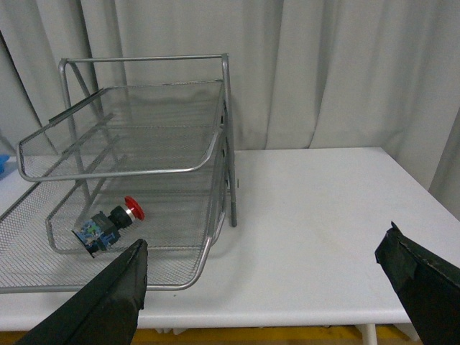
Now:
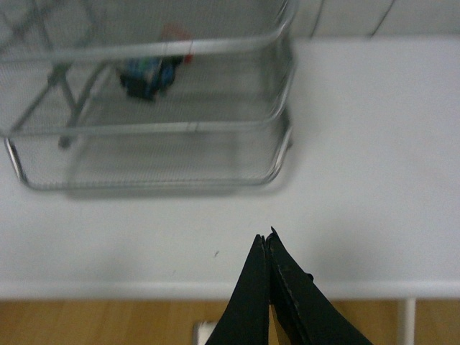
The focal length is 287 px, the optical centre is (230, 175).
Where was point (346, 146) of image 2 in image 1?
[274, 225]
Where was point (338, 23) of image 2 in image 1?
[281, 140]
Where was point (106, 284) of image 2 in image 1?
hidden
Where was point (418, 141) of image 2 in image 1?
[325, 222]
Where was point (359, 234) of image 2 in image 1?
[273, 283]
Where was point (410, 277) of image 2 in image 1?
[301, 310]
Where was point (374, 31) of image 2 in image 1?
[308, 145]
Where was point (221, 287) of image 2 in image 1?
[174, 317]
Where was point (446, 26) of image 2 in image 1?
[357, 143]
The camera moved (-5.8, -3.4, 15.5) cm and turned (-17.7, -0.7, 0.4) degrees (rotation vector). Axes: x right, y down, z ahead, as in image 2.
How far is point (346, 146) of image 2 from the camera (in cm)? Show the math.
Match in image 1: (274, 225)
Lens distortion: small
With the camera's turn undone = (274, 225) rotated by (17.7, 0.7, -0.4) degrees = (277, 135)
Parallax in x = 277 - 346 = -69 px
Pixels from centre = 277 - 230 = 47 px
Depth = (focal length · move right - pixels from centre · move ahead) / parallax = (287 · (-5.8) - 47 · 15.5) / (-69) = (-1664.6 - 728.5) / (-69) = -2393.1 / (-69) = 34.7 cm
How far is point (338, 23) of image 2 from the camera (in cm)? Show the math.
Match in image 1: (281, 140)
Lens distortion: small
With the camera's turn undone = (281, 140) rotated by (17.7, 0.7, -0.4) degrees = (289, 43)
Parallax in x = 289 - 338 = -49 px
Pixels from centre = 289 - 230 = 59 px
Depth = (focal length · move right - pixels from centre · move ahead) / parallax = (287 · (-5.8) - 59 · 15.5) / (-49) = (-1664.6 - 914.5) / (-49) = -2579.1 / (-49) = 52.6 cm
